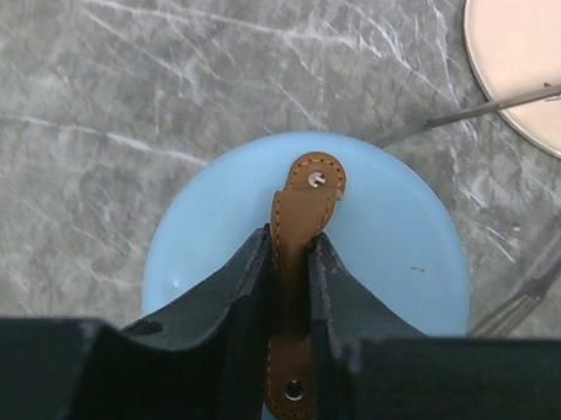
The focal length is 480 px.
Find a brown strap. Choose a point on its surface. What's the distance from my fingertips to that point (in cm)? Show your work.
Where the fingertips would meet: at (292, 241), depth ≈ 14.9 cm
Brown strap: at (303, 206), depth ≈ 14.0 cm
Forward = object depth - fingertip depth = 14.0 - 14.9 = -0.9 cm
Right of the fingertips ≈ 0.4 cm
Down from the fingertips ≈ -1.1 cm
Total distance = √(forward² + right² + down²) = √((-0.9)² + 0.4² + (-1.1)²) = 1.5 cm
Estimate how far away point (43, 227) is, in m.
0.316
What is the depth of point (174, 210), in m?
0.158
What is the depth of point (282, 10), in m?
0.356
